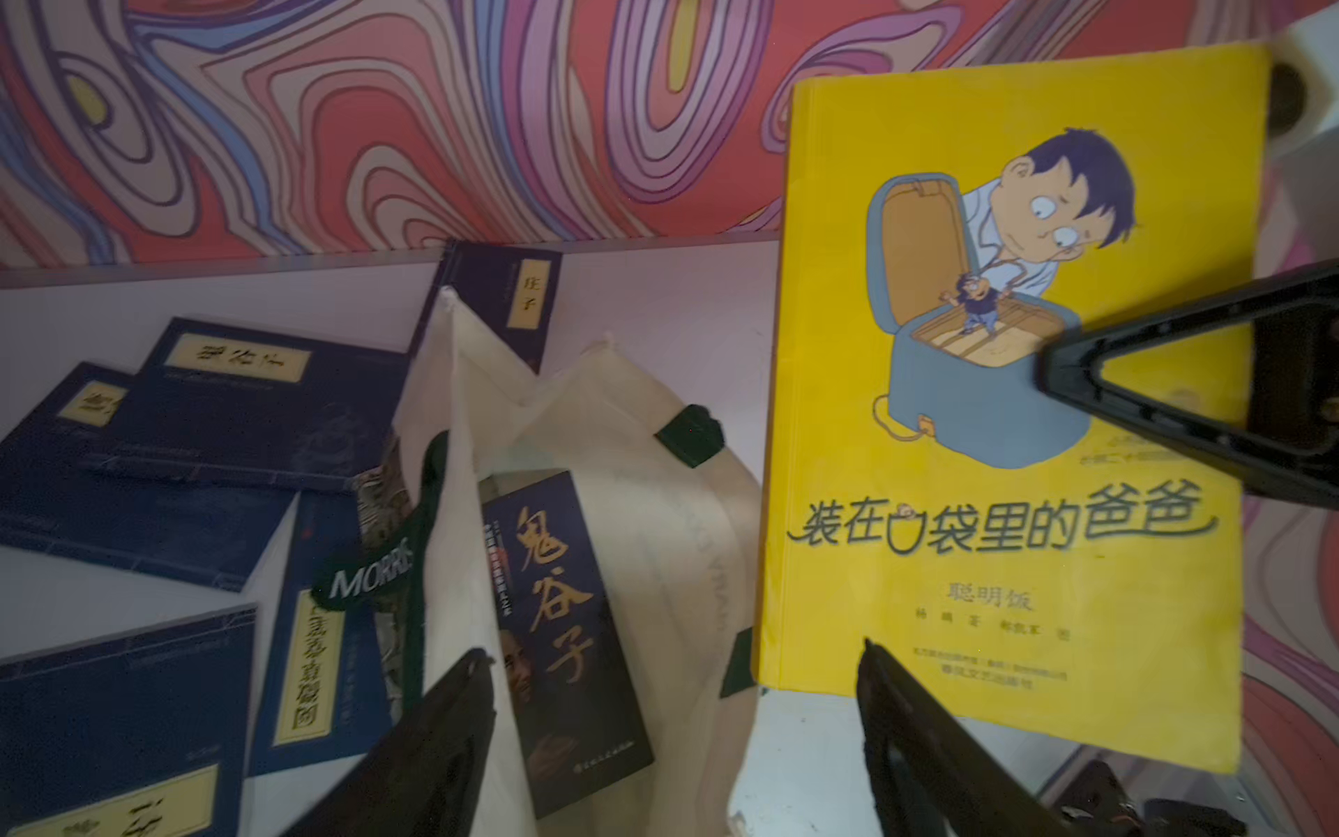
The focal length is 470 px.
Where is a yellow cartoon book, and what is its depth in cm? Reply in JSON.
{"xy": [1006, 204], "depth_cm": 16.3}
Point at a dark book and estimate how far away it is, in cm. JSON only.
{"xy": [574, 699], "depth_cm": 34.0}
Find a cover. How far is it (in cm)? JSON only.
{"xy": [123, 713], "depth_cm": 29.6}
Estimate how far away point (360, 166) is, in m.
0.451
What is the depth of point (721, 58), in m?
0.512
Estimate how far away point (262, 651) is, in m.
0.330
